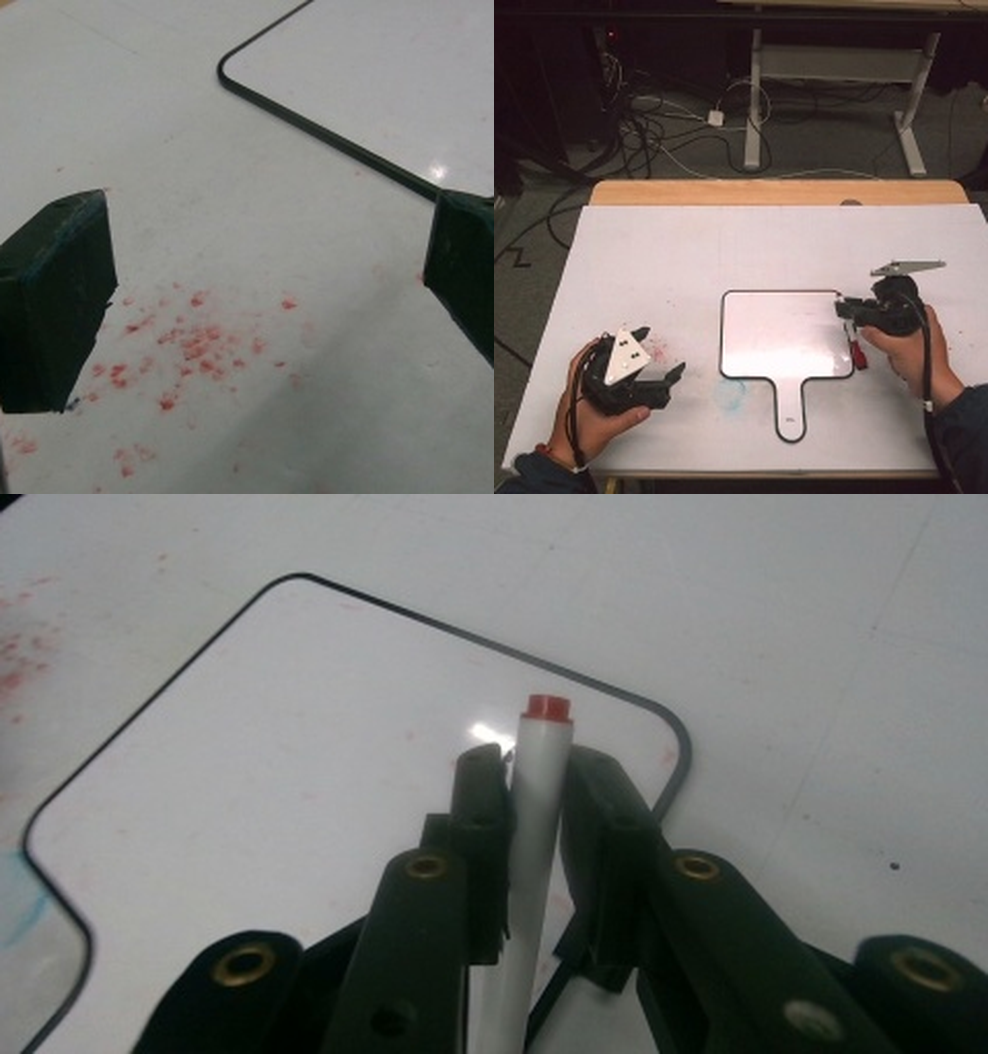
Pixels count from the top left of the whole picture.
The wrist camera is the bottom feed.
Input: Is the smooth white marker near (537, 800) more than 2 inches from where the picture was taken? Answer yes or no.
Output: yes
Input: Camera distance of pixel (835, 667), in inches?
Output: 6.2 inches
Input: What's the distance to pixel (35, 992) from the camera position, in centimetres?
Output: 16.5 centimetres
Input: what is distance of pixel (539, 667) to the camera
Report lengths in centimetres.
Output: 18.0 centimetres
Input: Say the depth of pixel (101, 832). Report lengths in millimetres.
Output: 187 millimetres
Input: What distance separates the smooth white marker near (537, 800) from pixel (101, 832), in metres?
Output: 0.180 metres
